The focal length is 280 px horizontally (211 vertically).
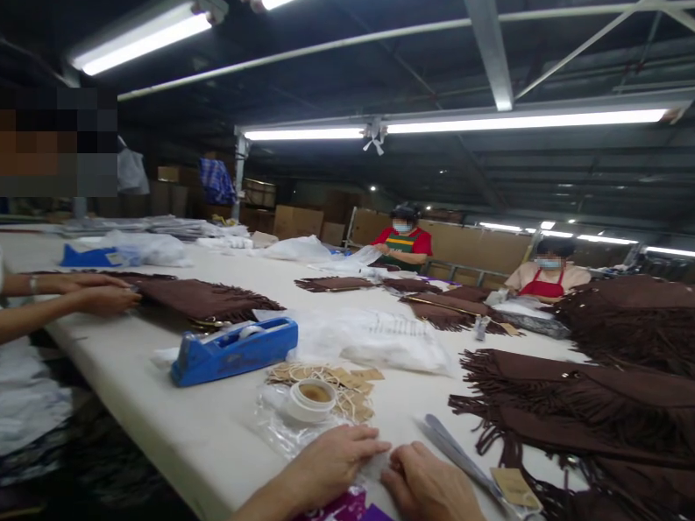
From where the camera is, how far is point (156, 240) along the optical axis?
50.38 inches

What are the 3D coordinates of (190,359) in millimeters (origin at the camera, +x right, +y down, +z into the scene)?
(-261, 222, 470)

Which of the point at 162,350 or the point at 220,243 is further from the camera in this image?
the point at 220,243

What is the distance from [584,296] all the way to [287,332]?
3.708 ft

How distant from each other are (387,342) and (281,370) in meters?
0.244

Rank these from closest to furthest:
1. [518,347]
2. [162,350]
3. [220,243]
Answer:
[162,350] → [518,347] → [220,243]

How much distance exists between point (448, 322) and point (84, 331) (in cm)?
95.3

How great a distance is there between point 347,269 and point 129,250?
3.246ft

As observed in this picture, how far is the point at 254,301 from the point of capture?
0.780 meters

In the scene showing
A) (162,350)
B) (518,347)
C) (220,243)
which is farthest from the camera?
(220,243)

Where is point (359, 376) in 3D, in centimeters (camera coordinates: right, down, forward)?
(2.6, 31.6, 54.0)

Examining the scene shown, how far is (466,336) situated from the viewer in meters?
0.810

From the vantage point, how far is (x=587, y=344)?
0.857 m

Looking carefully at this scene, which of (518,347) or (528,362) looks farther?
(518,347)

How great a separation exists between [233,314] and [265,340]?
20.0 centimetres

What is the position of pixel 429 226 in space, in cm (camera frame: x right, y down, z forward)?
(104.8, -55.8, 348.2)

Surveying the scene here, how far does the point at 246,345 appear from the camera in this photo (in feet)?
1.709

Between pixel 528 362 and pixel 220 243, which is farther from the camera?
pixel 220 243

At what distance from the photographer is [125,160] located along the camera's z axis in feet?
5.773

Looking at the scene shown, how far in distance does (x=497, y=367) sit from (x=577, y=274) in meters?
1.560

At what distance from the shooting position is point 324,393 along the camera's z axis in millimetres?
441

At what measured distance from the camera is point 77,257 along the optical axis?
1.099m

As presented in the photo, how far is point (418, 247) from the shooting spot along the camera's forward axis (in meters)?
1.934
